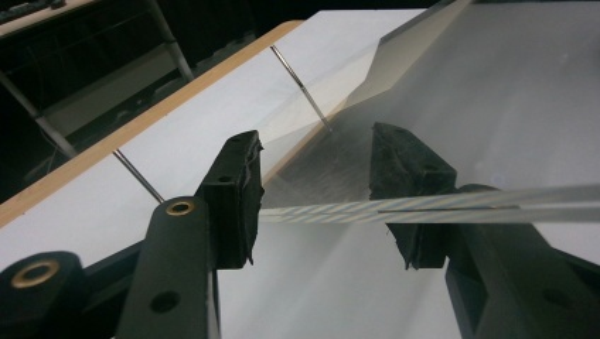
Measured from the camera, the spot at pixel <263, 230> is 10 inches away.
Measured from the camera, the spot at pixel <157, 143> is 15 inches away.
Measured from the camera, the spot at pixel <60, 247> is 11 inches away.
